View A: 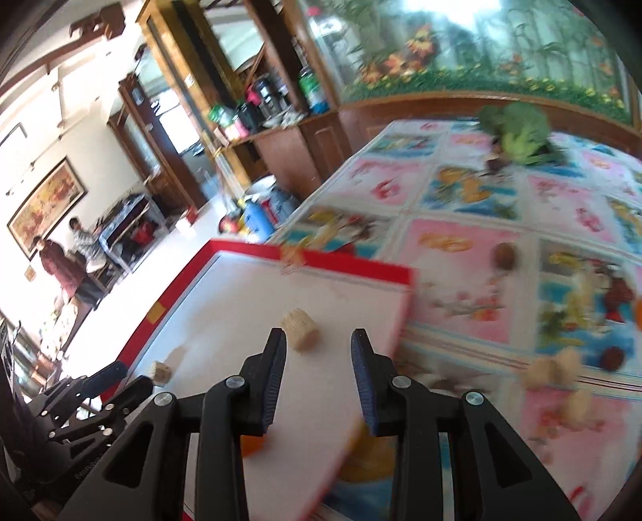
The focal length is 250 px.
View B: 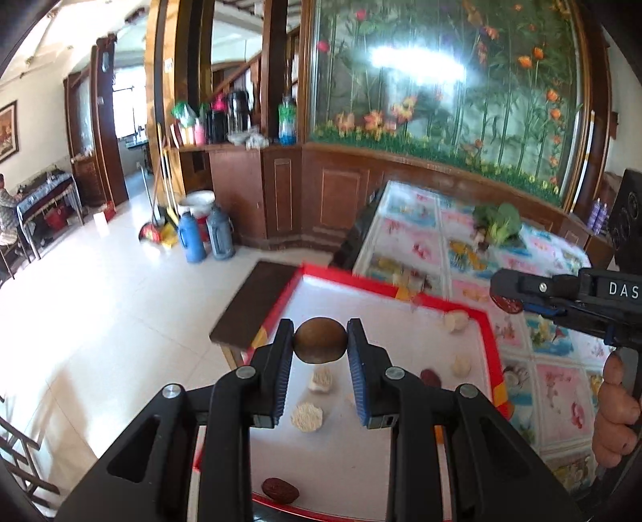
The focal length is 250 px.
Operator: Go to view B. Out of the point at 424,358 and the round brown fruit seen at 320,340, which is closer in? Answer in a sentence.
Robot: The round brown fruit seen at 320,340 is the nearer one.
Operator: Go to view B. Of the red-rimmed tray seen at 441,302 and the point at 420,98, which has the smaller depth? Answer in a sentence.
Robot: The red-rimmed tray seen at 441,302 is the nearer one.
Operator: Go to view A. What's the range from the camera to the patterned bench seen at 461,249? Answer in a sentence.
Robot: The camera is 0.208 m from the patterned bench seen at 461,249.
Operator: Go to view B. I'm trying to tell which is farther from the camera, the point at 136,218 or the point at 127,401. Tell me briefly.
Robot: The point at 136,218, by depth.
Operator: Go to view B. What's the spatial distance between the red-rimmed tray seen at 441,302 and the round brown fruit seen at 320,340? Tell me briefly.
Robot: Around 0.236 m, point to point.
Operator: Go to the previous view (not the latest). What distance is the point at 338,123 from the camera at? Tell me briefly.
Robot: Estimated at 1.241 m.
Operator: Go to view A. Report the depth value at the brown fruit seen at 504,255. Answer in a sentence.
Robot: I'd say 0.165 m.
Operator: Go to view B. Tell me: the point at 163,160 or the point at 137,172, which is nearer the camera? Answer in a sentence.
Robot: It's the point at 163,160.
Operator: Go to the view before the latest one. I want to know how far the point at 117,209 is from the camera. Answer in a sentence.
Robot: It's 3.081 m away.
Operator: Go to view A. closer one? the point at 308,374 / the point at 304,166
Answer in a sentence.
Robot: The point at 308,374 is closer to the camera.
